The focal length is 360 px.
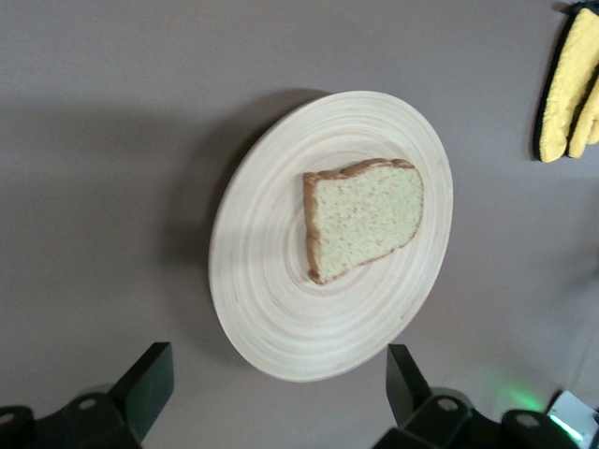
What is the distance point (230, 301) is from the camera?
0.314 metres

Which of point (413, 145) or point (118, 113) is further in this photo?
point (413, 145)

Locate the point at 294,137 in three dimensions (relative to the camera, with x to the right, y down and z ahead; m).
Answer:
(-0.007, -0.076, 0.304)

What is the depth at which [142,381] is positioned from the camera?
0.123 m

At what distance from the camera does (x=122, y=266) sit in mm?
288

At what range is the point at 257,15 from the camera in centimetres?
29.4

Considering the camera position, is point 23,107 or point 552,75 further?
point 552,75

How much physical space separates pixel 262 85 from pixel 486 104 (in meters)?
0.345

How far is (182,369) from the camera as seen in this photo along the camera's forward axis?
34.5cm

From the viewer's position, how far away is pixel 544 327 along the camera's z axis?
870 mm

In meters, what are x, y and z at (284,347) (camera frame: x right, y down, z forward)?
(-0.018, 0.123, 0.375)

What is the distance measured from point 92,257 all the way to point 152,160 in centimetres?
8.7

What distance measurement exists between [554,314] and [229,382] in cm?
86.0

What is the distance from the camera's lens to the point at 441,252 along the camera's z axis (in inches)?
17.84

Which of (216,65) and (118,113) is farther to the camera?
(216,65)

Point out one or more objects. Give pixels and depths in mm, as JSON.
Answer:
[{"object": "plate", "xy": [281, 310], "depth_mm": 370}]

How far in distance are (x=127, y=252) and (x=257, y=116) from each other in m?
0.158

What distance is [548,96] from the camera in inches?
22.12
